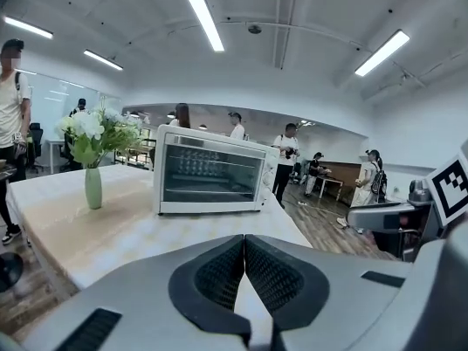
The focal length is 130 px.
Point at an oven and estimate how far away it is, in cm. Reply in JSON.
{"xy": [212, 181], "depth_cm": 42.8}
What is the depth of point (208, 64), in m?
3.195
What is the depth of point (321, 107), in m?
3.300
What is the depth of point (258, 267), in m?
0.084
